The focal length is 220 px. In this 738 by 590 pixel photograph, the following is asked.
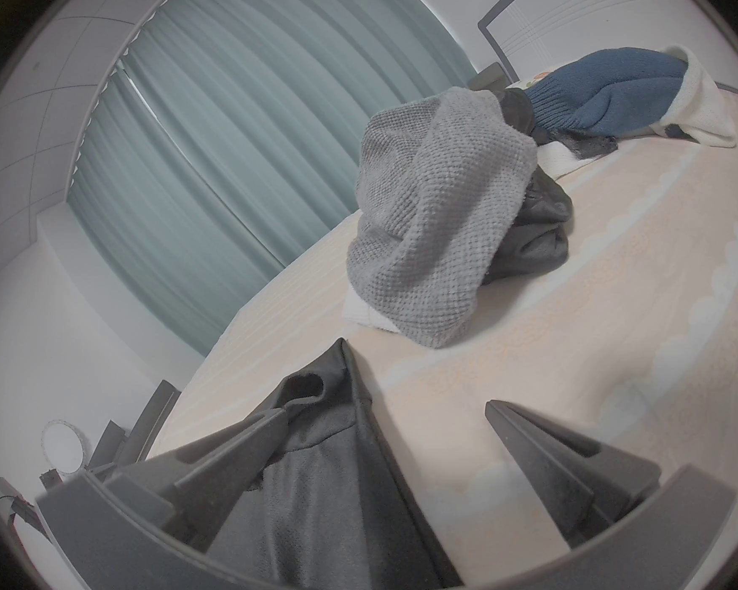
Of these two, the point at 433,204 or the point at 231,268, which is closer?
the point at 433,204

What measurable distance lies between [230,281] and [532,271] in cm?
181.8

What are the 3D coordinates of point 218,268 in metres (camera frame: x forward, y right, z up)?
(1.455, -1.129, 0.204)

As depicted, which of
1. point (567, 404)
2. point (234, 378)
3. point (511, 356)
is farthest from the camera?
point (234, 378)

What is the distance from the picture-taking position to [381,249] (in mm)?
125

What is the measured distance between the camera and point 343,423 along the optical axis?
113 millimetres

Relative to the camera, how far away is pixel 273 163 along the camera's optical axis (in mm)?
1100

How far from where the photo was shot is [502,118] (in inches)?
4.17

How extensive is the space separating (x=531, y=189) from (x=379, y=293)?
111 mm

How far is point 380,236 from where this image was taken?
5.12 inches

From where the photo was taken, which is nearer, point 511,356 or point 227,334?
point 511,356

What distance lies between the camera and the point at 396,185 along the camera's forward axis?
130mm

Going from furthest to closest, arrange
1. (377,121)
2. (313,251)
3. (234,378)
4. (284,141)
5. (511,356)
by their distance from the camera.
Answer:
(284,141) → (313,251) → (234,378) → (377,121) → (511,356)

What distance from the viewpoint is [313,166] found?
1118mm

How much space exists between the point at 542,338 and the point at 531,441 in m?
0.05

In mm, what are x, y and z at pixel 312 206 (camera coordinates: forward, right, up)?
(1237, -337, 527)

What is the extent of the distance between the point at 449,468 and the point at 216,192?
1667mm

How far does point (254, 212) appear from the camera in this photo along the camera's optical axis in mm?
1251

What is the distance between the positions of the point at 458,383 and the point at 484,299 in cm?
5.6

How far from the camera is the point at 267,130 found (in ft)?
3.28

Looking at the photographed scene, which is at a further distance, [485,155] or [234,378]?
[234,378]

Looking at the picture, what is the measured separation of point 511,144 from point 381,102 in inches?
49.95

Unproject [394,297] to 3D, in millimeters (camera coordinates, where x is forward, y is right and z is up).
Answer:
(105, 12, -1)
